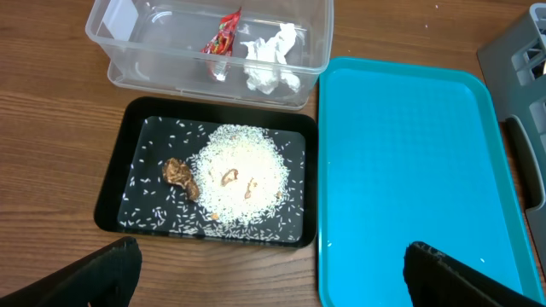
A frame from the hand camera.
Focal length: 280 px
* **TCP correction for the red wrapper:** 8.4cm to the left and 3.5cm up.
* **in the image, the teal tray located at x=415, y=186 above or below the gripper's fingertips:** Above.
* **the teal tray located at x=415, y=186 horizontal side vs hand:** Right.
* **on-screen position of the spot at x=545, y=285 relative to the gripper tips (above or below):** Below.
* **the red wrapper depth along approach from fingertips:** 37.8cm.
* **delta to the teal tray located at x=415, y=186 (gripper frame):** 21.4cm to the right, 15.5cm down and 28.3cm forward.
